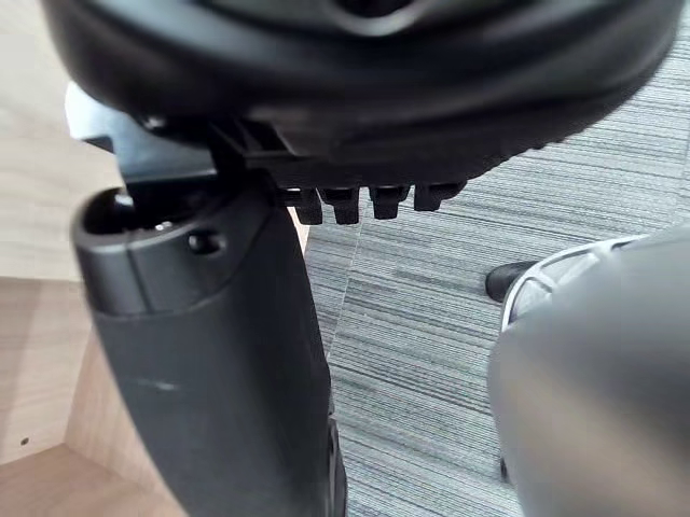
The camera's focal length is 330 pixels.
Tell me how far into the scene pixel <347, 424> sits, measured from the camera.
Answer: Estimated at 0.579 meters.
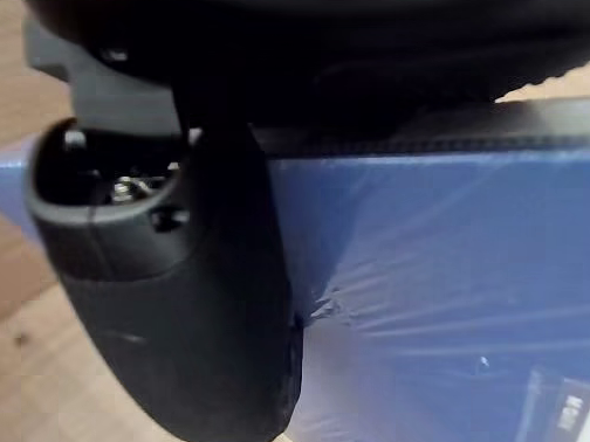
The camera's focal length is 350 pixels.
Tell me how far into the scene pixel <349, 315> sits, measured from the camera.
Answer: Estimated at 0.083 meters.
